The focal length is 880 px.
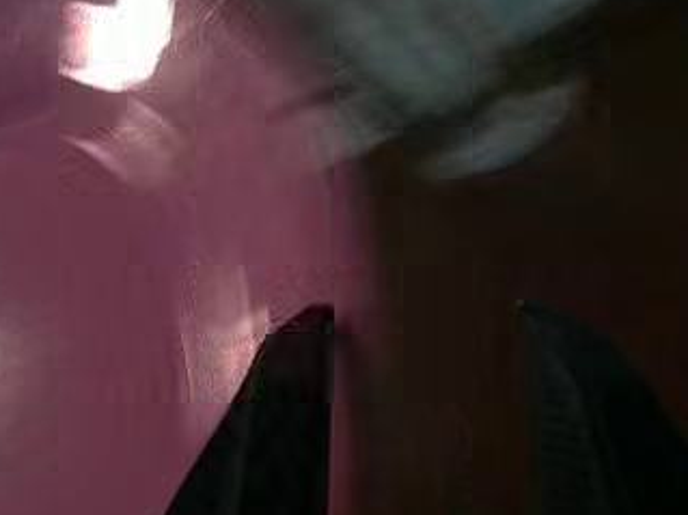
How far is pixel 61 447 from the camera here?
0.158 m

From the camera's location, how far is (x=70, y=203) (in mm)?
172

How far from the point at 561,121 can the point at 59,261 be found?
307 millimetres

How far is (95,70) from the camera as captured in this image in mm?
165

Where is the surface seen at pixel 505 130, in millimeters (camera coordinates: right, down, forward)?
(81, -64, 441)

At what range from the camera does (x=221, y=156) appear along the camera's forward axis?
14.1cm

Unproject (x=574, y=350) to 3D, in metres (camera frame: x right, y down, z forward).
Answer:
(0.024, 0.010, 0.091)

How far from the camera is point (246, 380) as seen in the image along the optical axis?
0.090 m

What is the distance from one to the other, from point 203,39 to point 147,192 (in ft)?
0.099

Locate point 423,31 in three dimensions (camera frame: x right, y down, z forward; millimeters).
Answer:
(39, -112, 428)

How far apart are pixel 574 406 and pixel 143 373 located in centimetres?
8.6

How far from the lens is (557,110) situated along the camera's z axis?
1.434 ft

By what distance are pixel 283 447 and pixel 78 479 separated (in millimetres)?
87

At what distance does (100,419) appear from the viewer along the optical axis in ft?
0.503

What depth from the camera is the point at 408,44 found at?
424 millimetres

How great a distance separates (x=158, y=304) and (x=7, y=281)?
0.164 ft

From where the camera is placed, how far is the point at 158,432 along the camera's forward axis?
14.4 centimetres
